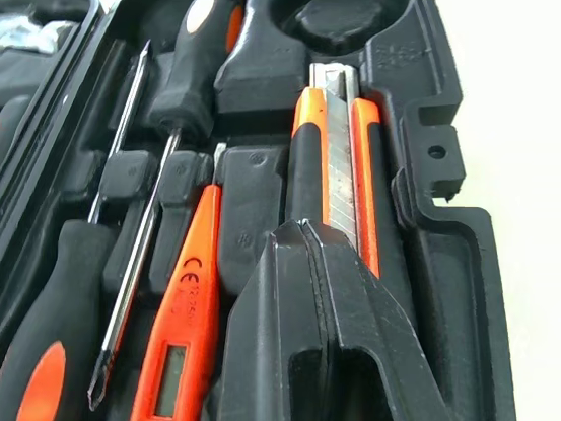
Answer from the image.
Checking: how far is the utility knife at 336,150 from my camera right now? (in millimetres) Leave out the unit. 127
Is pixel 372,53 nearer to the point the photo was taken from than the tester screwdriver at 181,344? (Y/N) N.
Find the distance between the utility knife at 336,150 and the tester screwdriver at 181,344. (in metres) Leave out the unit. 0.073
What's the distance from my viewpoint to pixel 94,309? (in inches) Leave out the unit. 4.5
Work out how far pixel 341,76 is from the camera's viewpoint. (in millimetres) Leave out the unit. 146
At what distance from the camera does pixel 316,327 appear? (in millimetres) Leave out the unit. 60
